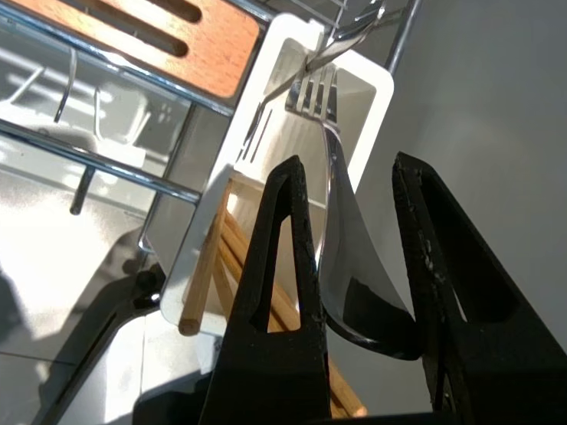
measured depth of the spot at [195, 281] - 23.4 centimeters.
more distant: the spot at [41, 326] or the spot at [27, 57] - The spot at [41, 326].
depth at the spot at [102, 392] - 57.3 centimeters.
the spot at [182, 394] depth - 60.5 centimeters.
the spot at [90, 324] distance from viewpoint - 79.0 centimeters.
the spot at [90, 248] depth - 77.2 centimeters.
